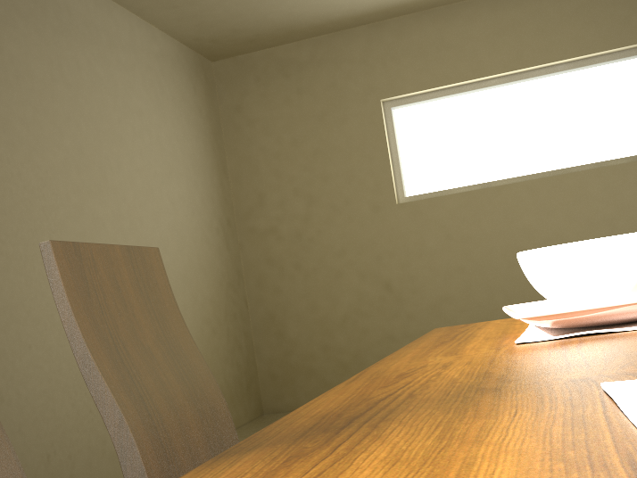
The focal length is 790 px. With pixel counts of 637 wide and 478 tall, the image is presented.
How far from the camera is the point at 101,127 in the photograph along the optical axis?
4.78m

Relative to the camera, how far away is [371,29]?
6.38 m

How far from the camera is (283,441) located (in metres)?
0.52

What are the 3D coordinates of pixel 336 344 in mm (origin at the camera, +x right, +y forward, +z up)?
(148, 6371, -855)

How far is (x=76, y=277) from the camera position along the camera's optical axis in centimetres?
113

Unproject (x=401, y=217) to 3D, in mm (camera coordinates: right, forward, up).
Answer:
(652, 6261, 172)

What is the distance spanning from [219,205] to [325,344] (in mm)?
1409

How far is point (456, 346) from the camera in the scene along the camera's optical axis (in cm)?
106

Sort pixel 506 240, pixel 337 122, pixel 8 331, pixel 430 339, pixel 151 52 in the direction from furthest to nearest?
pixel 337 122 > pixel 506 240 > pixel 151 52 > pixel 8 331 > pixel 430 339

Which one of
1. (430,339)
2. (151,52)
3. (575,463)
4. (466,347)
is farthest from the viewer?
(151,52)

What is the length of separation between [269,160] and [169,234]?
144 centimetres

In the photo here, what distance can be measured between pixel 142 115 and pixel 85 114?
728 millimetres

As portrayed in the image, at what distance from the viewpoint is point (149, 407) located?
114cm

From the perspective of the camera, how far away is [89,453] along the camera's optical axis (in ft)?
13.4

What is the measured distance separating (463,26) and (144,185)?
278 cm

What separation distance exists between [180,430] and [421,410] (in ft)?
2.32

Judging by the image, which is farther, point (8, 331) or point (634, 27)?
point (634, 27)

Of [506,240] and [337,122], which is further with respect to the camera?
[337,122]

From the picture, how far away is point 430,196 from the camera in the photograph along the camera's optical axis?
6.30m

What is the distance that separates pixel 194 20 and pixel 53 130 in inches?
72.9

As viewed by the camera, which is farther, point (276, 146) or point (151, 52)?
point (276, 146)

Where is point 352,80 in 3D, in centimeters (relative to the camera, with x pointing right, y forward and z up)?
(28, 641, 127)

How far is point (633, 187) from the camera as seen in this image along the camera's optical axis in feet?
19.0
